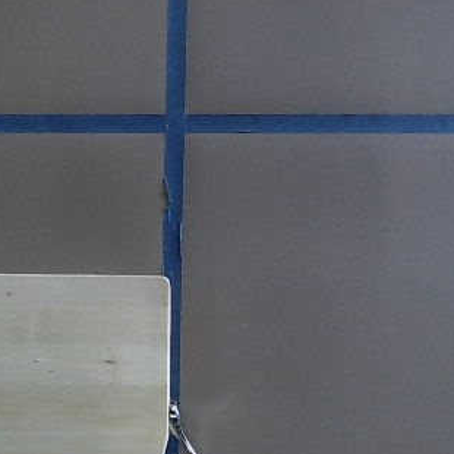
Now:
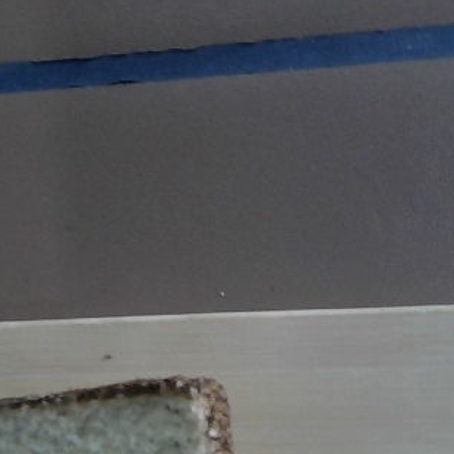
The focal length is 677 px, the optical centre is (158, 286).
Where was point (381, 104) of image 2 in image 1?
out of view
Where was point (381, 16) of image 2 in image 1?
out of view
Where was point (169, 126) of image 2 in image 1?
out of view
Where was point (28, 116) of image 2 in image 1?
out of view
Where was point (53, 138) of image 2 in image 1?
out of view
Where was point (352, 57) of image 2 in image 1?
out of view
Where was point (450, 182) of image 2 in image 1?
out of view
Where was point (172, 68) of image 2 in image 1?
out of view
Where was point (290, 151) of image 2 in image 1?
out of view
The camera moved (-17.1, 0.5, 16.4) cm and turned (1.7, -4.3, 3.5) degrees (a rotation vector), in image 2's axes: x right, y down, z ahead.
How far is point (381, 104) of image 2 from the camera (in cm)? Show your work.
Match in image 1: out of view, so can't triangulate
Estimated depth ≈ 21.1 cm
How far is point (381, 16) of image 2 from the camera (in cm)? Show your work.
Match in image 1: out of view, so can't triangulate
Estimated depth ≈ 21.2 cm
